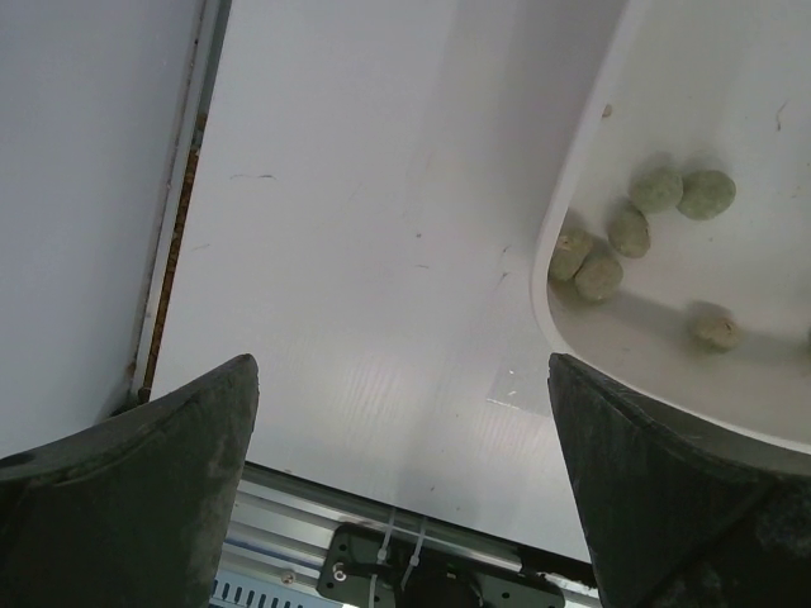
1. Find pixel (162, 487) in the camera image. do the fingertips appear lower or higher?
In the camera image, the fingertips appear higher than pixel (162, 487).
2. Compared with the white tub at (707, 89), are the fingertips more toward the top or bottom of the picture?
The fingertips are closer to the bottom edge than the white tub at (707, 89).
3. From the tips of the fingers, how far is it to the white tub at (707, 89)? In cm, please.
Estimated at 29.4 cm.
